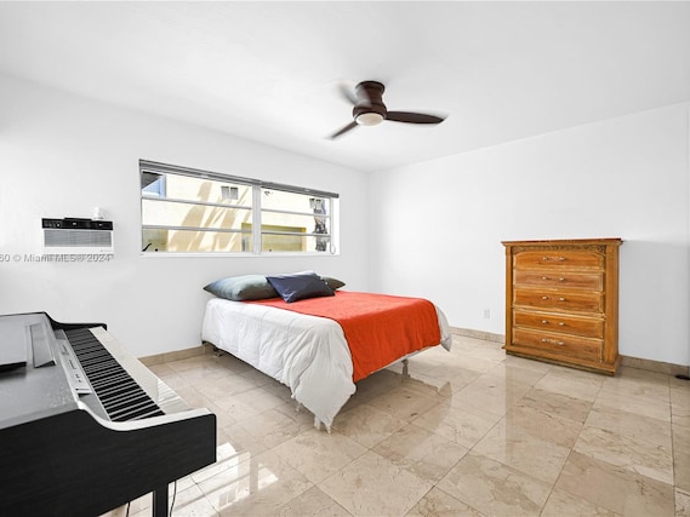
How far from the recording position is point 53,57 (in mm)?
2365

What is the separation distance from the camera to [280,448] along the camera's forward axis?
1.96 meters

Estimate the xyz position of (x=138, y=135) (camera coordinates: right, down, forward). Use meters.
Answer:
(-2.02, -1.21, 3.26)

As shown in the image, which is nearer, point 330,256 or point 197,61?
point 197,61

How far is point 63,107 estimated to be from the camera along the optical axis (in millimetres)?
2848

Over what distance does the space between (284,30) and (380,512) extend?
268 centimetres

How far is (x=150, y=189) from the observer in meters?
3.50

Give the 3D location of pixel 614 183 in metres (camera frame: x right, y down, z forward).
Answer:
(2.76, -0.77, 3.46)

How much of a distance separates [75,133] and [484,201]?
443 centimetres

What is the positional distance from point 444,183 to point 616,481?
377 centimetres

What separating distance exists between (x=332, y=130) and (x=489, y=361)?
3.01 m

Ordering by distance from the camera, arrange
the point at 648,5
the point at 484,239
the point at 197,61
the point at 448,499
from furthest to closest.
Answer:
the point at 484,239, the point at 197,61, the point at 648,5, the point at 448,499

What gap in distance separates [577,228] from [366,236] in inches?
118

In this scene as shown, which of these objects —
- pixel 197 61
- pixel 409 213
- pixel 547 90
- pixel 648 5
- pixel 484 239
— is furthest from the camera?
pixel 409 213

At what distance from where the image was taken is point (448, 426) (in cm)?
220

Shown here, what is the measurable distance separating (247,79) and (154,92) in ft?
2.96

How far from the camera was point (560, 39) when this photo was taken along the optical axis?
218cm

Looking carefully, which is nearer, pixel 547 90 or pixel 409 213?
pixel 547 90

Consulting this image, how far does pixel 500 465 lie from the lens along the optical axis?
71.0 inches

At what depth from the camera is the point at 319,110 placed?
3.21 meters

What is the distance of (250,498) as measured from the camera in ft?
5.14

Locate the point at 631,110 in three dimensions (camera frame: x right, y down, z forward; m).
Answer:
(2.77, -1.43, 3.26)
